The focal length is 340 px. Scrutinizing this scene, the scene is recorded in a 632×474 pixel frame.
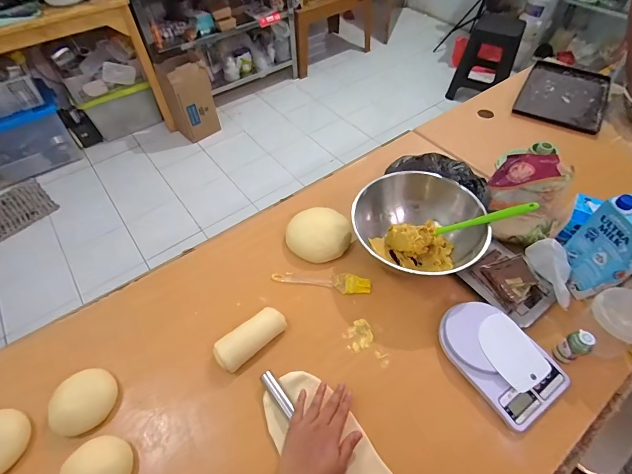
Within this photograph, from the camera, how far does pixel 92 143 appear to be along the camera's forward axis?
210.6 centimetres

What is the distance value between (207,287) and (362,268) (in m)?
0.323

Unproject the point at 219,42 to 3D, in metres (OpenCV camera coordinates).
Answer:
(-0.633, -1.277, 2.242)

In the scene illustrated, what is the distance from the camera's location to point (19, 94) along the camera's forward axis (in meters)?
1.762

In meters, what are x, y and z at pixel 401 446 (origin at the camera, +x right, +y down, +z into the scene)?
(0.132, 0.324, 0.529)

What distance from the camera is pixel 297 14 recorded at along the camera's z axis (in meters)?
2.353

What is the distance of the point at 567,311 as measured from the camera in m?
0.633

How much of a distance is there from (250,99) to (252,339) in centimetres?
205.2

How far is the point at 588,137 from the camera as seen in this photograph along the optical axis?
1007 mm

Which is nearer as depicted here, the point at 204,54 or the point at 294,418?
the point at 294,418

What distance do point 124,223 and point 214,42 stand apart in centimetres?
130.9

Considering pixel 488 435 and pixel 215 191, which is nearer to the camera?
pixel 488 435

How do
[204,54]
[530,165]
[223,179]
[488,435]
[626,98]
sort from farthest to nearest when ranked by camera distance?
[204,54]
[223,179]
[626,98]
[530,165]
[488,435]

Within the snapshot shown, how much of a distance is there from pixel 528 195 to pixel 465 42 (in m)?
2.226

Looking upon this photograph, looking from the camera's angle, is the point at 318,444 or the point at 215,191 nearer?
the point at 318,444

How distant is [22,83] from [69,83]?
0.707 feet

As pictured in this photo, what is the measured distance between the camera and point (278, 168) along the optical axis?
1990mm

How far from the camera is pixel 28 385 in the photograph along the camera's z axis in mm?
589

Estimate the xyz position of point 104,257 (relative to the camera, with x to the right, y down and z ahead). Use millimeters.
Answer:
(-1026, 101, 1662)

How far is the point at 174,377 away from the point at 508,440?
55.4 centimetres

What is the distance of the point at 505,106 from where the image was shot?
1.056 metres

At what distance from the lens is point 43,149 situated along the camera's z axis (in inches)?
78.50

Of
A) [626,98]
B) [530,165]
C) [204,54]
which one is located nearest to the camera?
[530,165]
